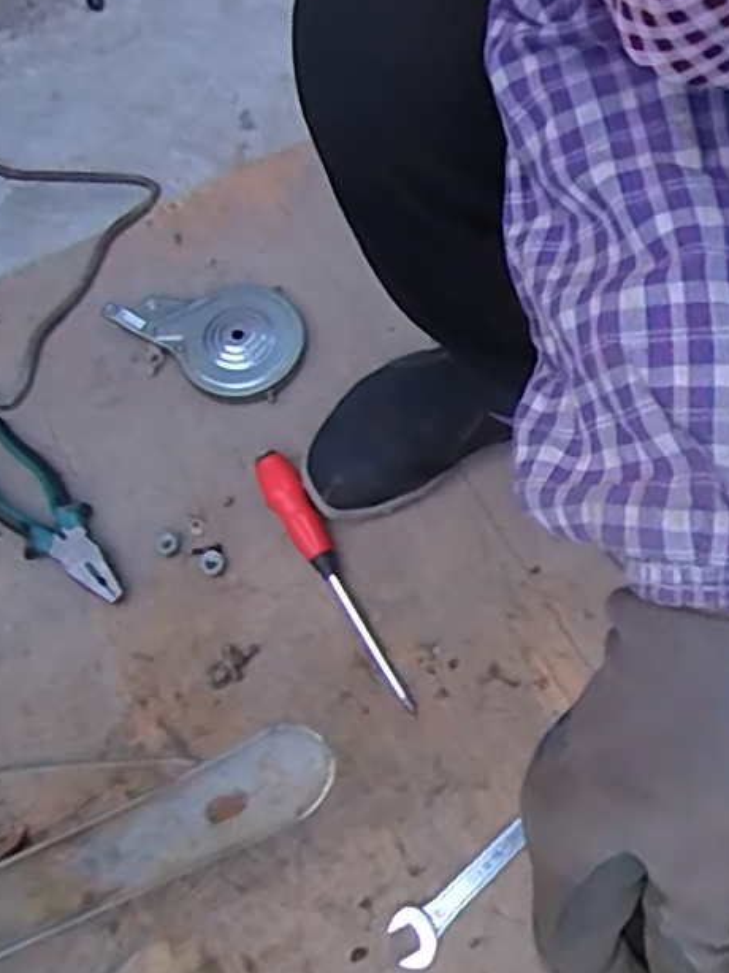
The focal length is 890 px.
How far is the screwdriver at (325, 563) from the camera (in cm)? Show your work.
Edge pixels: (270, 451), (412, 713)
Real size across the view: about 22.6 cm
Size in the image = sqrt((412 - 270)^2 + (713 - 451)^2) = 298 px
Depth = focal length * real size / size in the image = 890 * 22.6 / 298 = 67.5 cm
